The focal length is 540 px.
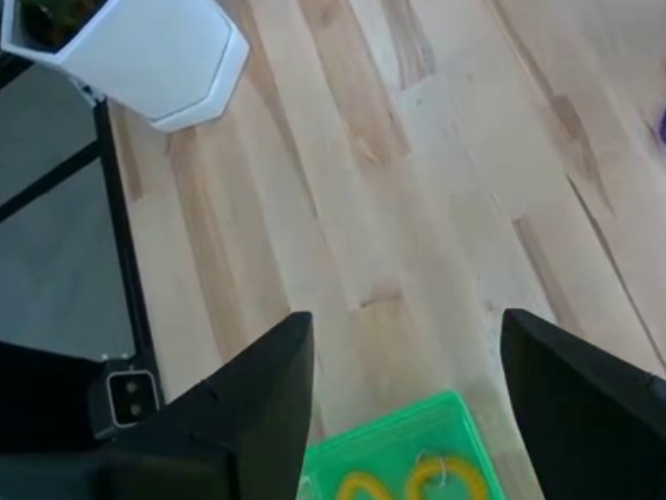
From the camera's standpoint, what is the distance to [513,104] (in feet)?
1.19

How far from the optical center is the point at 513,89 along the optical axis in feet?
1.20

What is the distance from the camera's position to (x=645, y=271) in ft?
1.01

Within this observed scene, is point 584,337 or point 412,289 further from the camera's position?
point 412,289

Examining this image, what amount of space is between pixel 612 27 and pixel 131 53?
0.34 m

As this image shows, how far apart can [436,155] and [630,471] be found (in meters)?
0.34

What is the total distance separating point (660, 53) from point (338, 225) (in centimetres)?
24.4

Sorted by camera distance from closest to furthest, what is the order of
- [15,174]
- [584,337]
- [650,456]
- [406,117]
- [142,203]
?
[650,456] < [584,337] < [406,117] < [142,203] < [15,174]

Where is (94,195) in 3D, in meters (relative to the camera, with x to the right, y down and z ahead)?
(-0.789, -0.181, 1.829)

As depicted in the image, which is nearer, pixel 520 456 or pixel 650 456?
pixel 650 456

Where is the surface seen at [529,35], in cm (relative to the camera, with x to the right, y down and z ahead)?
(13.8, -15.0, 36.6)

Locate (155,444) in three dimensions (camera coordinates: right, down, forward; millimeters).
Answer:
(-19, 21, 59)

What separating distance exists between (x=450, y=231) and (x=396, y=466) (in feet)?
0.53

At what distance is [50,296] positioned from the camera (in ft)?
6.05

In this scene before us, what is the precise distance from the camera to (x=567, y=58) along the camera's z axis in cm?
35.1

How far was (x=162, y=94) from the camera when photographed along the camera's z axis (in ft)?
1.48

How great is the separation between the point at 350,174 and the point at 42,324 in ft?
5.75

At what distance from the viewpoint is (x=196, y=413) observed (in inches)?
2.62

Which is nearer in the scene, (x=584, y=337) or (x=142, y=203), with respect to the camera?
(x=584, y=337)

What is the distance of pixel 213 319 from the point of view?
0.45 meters

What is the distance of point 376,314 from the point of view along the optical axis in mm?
385

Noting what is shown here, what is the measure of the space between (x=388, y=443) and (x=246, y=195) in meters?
0.23

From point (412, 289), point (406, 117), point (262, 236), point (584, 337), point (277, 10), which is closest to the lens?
point (584, 337)
